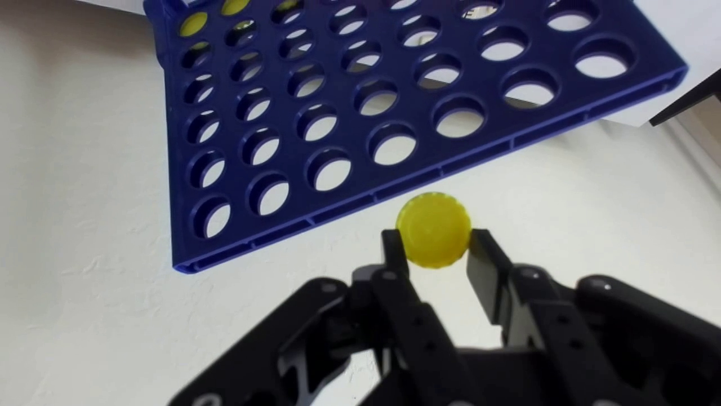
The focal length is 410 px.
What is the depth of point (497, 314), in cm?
13.8
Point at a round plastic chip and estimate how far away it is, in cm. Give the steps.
Pixel: (434, 221)
Edges: (422, 194), (448, 265)
Size in the image = √((448 - 422)² + (265 - 194)²) = 76 px
True size ≈ 3.0 cm
Distance from the camera = focal length × true size / size in the image = 410 × 3.0 / 76 = 16.2 cm
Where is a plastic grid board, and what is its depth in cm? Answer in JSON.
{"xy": [622, 35], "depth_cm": 18.6}
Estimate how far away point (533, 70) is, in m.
0.196
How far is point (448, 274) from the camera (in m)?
0.450
